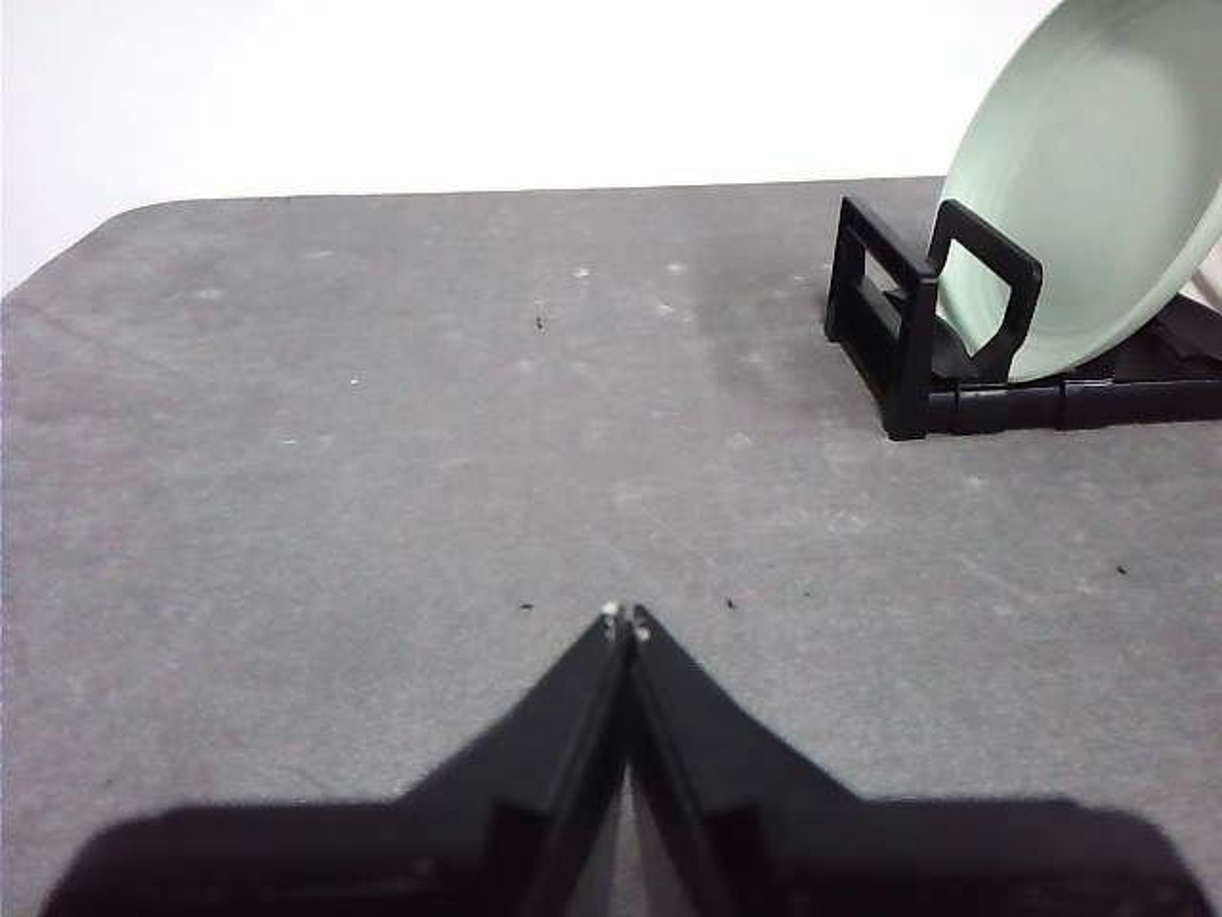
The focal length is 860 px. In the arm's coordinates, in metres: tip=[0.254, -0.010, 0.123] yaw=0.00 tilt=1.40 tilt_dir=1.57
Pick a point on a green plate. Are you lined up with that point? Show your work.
Green plate: at (1089, 157)
Where the gripper would land if it went straight down: below the image
Offset right in the image ≈ 0.227 m
Offset up in the image ≈ 0.338 m
Image right, in the arm's axes = (cos(yaw), sin(yaw)) = (cos(0.00), sin(0.00)) = (1.000, 0.000)
Image up, in the arm's axes = (-sin(yaw), cos(yaw)) = (0.000, 1.000)
Move = offset right × image right + offset up × image up = 0.227 × (1.000, 0.000) + 0.338 × (0.000, 1.000) = (0.227, 0.338) m
New position = tip + move = (0.254, -0.010) + (0.227, 0.338) = (0.481, 0.328) m
Distance to move = √(0.227² + 0.338²) = 0.407 m
Lined up (within 0.02 m)? 0.407 ≥ 0.02, so no
